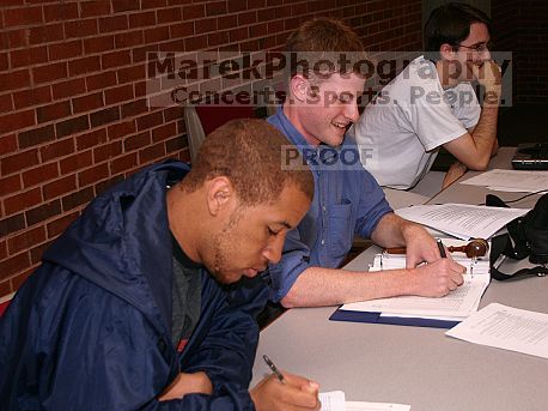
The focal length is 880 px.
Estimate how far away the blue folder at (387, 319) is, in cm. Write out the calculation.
Endpoints: (332, 314), (458, 323)
True size ≈ 30.0 cm
Size in pixels = √((458 - 332)² + (323 - 314)²) = 126 px
Distance from the camera = focal length × true size / size in pixels = 880 × 30.0 / 126 = 209.5 cm
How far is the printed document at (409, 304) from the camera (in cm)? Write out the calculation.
Endpoints: (330, 318), (488, 247)
True size ≈ 42.5 cm
Size in pixels = √((488 - 330)² + (318 - 247)²) = 173 px
Distance from the camera = focal length × true size / size in pixels = 880 × 42.5 / 173 = 216.2 cm
